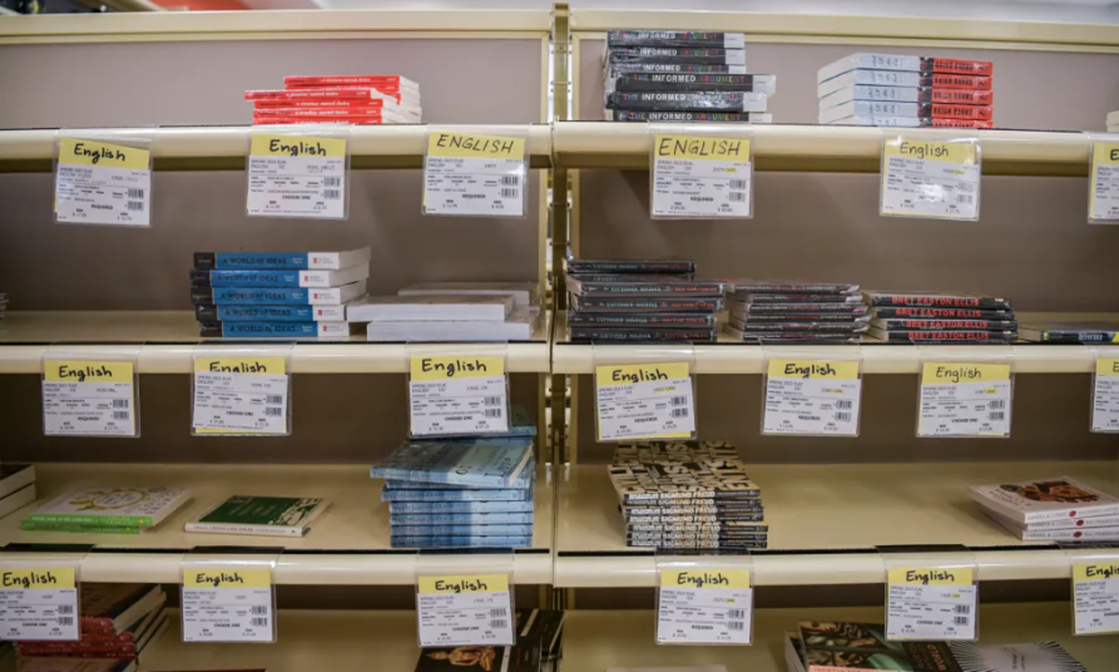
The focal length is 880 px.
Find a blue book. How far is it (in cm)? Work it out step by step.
Location: (459, 461)
Edges: (369, 469), (531, 458)
Apparent span = √((531 - 369)² + (469 - 458)²) = 162 px
Actual span ≈ 23.2 cm
Distance from the camera = focal length · actual span / apparent span = 880 · 23.2 / 162 = 126.0 cm
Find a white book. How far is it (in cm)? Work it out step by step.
Location: (431, 308)
Edges: (346, 310), (511, 307)
Apparent span = √((511 - 346)² + (310 - 307)²) = 165 px
Actual span ≈ 22.7 cm
Distance from the camera = focal length · actual span / apparent span = 880 · 22.7 / 165 = 121.1 cm
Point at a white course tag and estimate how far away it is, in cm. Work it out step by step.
Location: (475, 175)
Edges: (424, 170), (526, 179)
Apparent span = √((526 - 424)² + (179 - 170)²) = 102 px
Actual span ≈ 13.2 cm
Distance from the camera = focal length · actual span / apparent span = 880 · 13.2 / 102 = 113.9 cm
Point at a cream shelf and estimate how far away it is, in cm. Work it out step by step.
Location: (869, 353)
Edges: (552, 353), (1093, 353)
Apparent span = 1093 - 552 = 541 px
Actual span ≈ 73.8 cm
Distance from the camera = focal length · actual span / apparent span = 880 · 73.8 / 541 = 120.0 cm
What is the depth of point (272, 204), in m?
1.148
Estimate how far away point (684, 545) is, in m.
1.234
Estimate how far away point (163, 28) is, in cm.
151.6
